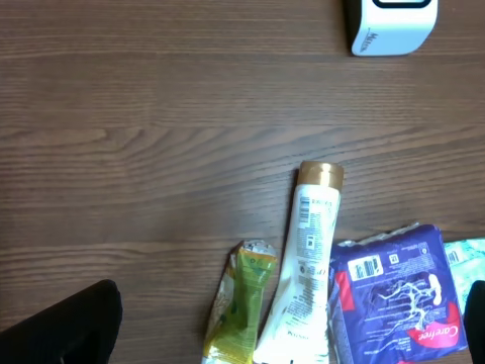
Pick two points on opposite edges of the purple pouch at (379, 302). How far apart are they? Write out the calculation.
True size ≈ 12.7 cm
Edge pixels: (329, 314), (454, 286)
Apparent size = √((454 - 329)² + (314 - 286)²) = 128 px
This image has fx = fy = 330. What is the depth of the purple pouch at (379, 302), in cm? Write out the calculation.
Depth = focal length · true size / apparent size = 330 · 12.7 / 128 = 32.7 cm
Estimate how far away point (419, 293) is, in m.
0.32
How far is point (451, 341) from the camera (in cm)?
31.8
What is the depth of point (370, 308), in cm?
31.0
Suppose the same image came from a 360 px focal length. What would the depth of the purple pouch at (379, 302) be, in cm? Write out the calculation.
Depth = focal length · true size / apparent size = 360 · 12.7 / 128 = 35.7 cm
